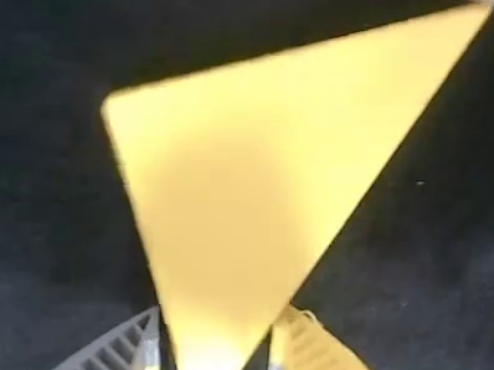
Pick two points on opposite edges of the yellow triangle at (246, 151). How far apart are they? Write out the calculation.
Physical size ≈ 4.8 cm
Edge pixels: (149, 84), (346, 221)
Apparent size = √((346 - 149)² + (221 - 84)²) = 240 px
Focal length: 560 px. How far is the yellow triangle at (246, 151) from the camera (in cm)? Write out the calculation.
Distance from the camera = focal length · physical size / apparent size = 560 · 4.8 / 240 = 11.2 cm
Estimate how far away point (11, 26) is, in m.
0.095
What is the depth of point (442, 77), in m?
0.106
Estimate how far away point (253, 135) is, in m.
0.108
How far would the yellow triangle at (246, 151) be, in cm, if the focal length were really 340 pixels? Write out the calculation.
Distance from the camera = focal length · physical size / apparent size = 340 · 4.8 / 240 = 6.8 cm
